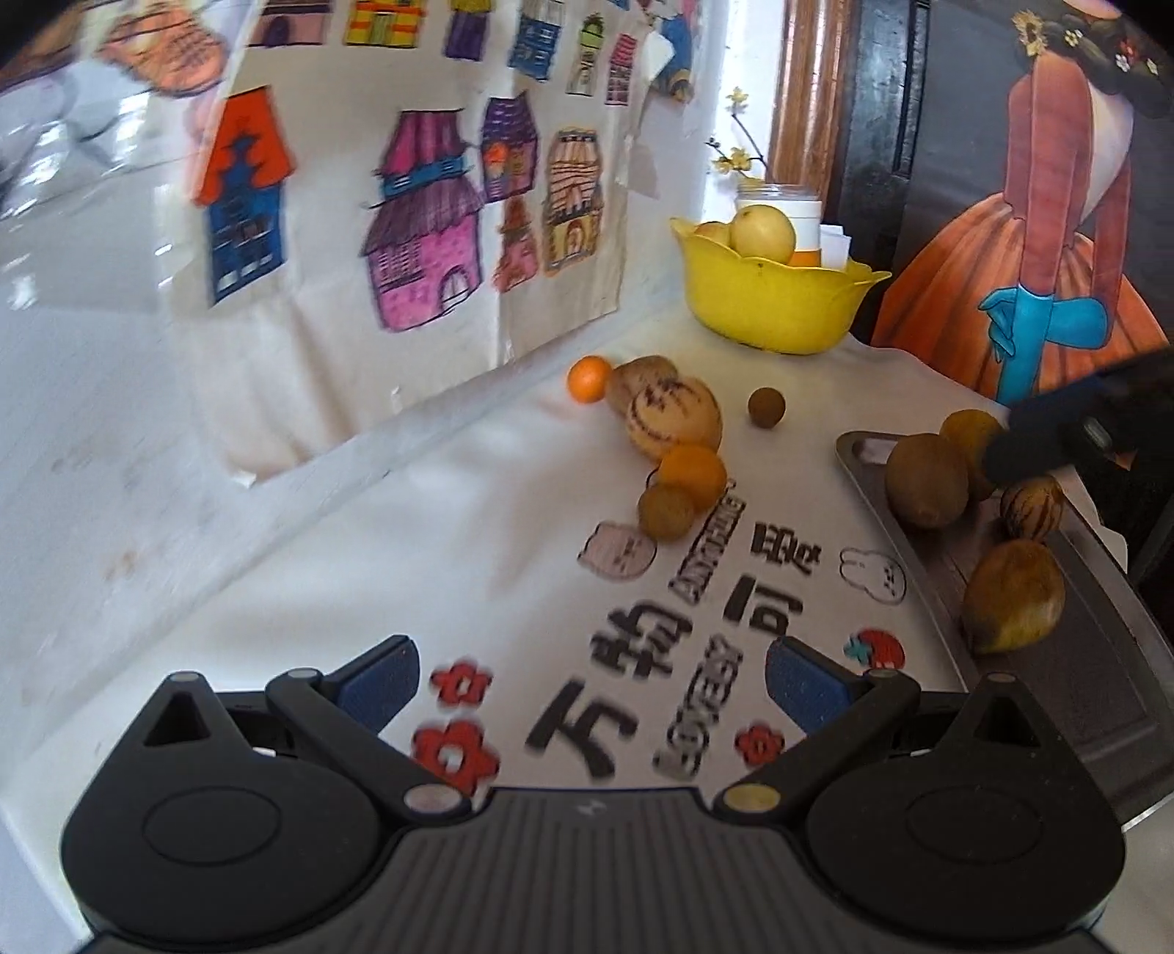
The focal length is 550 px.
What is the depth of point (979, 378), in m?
0.702
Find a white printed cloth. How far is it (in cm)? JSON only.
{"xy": [366, 587], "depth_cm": 21.3}
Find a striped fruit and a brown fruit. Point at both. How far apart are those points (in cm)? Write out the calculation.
Striped fruit: at (1032, 505), depth ≈ 26.0 cm
Brown fruit: at (664, 511), depth ≈ 24.8 cm
Gap in the image plane ≈ 24.4 cm
Depth gap = 26.0 − 24.8 = 1.2 cm
Distance = √(gap in the image plane² + depth gap²) = √(24.4² + 1.2²) = 24.4 cm
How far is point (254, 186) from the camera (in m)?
0.146
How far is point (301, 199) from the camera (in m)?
0.167
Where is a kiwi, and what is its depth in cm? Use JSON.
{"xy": [926, 478], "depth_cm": 26.4}
